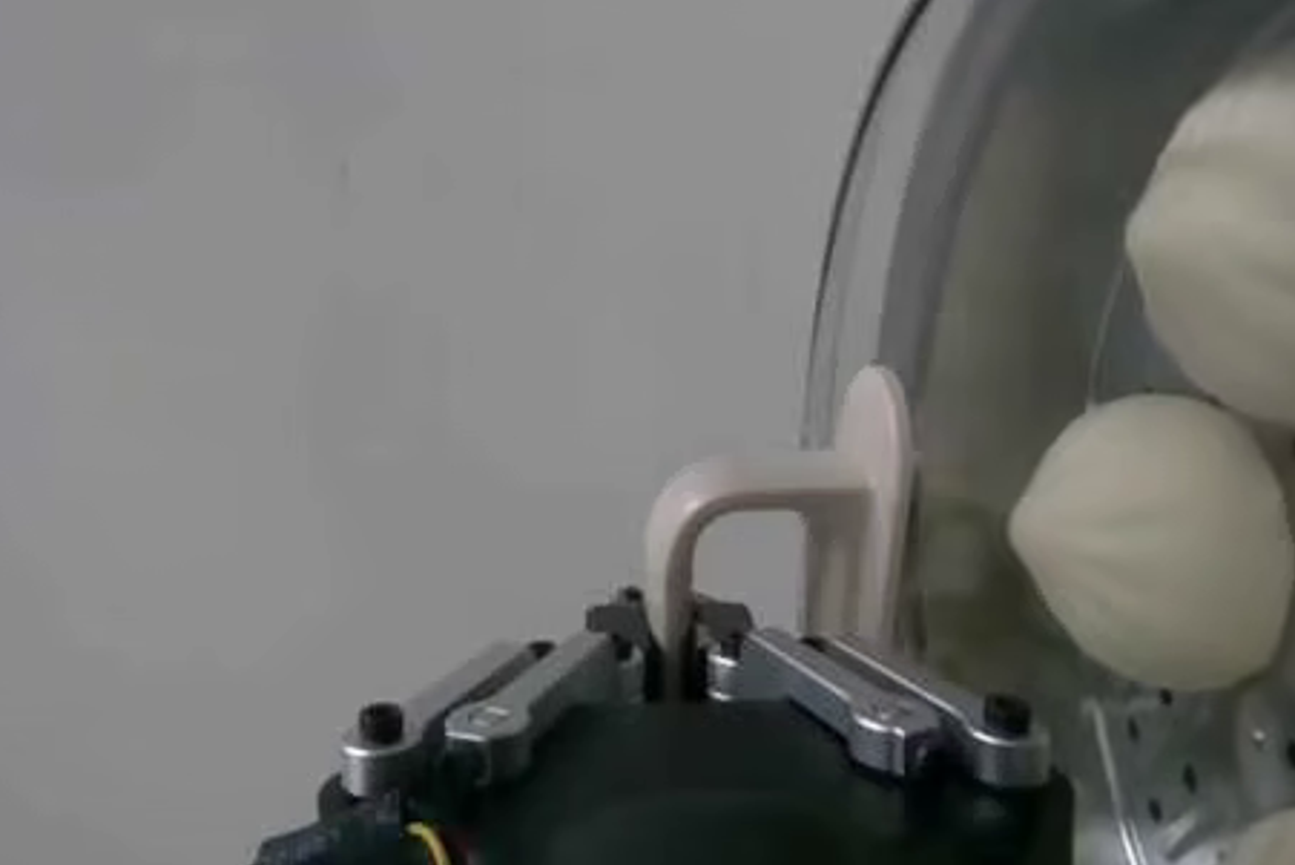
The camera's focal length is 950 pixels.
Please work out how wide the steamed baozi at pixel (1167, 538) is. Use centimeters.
approximately 6.2 cm
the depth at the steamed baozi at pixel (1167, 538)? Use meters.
approximately 0.226 m
